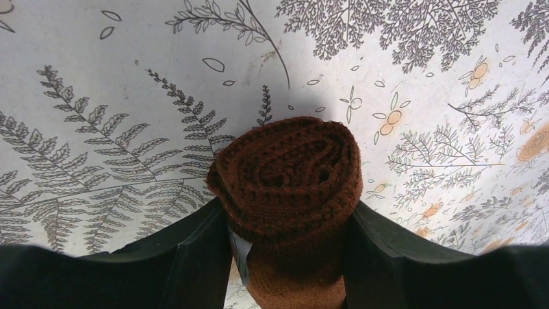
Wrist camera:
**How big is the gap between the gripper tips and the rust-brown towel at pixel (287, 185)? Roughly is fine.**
~0.04m.

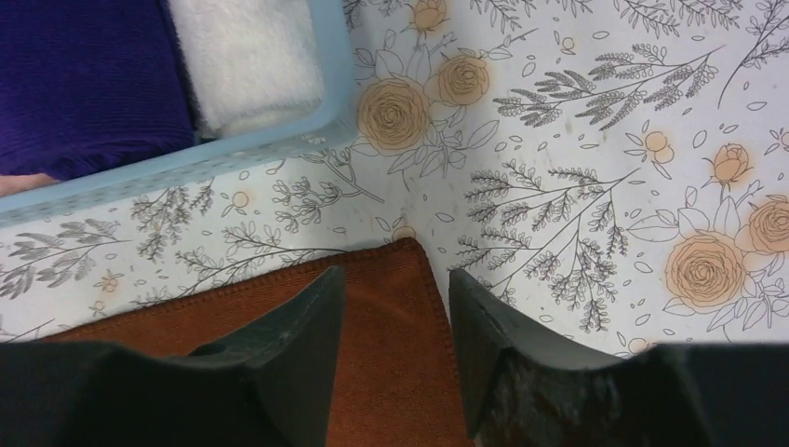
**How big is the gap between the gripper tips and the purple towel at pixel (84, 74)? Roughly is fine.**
~0.12m.

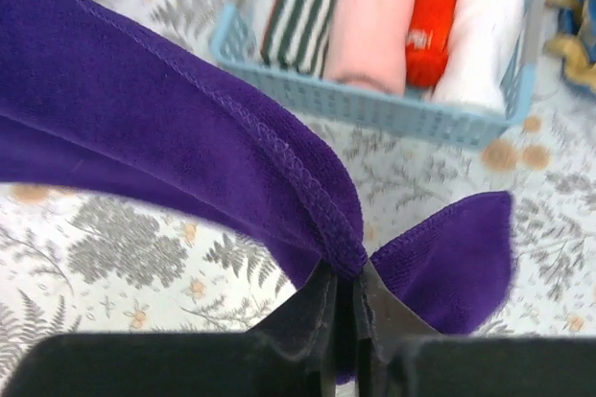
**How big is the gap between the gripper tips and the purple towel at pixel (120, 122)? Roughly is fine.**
~0.09m.

